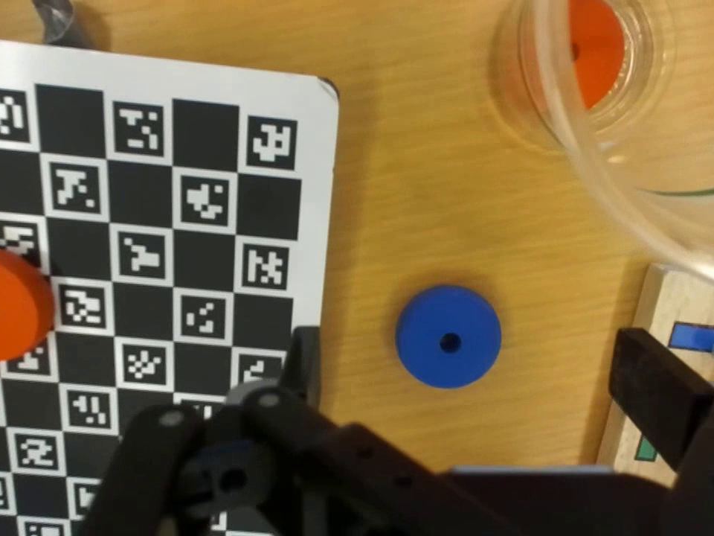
<question>Tell me the distance from the viewpoint to the checkered board near (200, 261). (in millimeters)</question>
<answer>180</answer>
<question>Report the depth value at the orange disc near (596, 49). (in millimeters)</question>
<answer>168</answer>
<question>For this image, determine the depth of the spot at (230, 64). (in millimeters)</question>
<answer>180</answer>
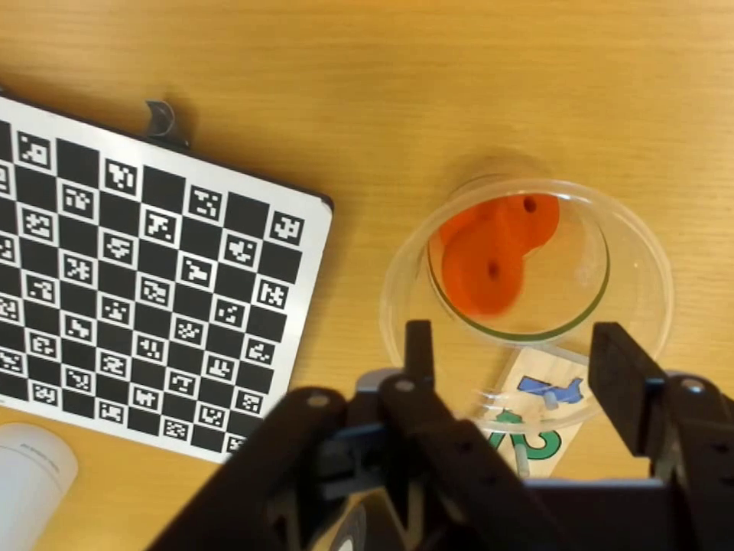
<question>Tell me the distance from the viewpoint to the spot at (68, 488). (in millimeters)</question>
<answer>406</answer>
<question>Report the depth value at the spot at (541, 172). (in millimeters)</question>
<answer>267</answer>
<question>For this image, determine the depth of the spot at (612, 363). (in millimeters)</question>
<answer>146</answer>
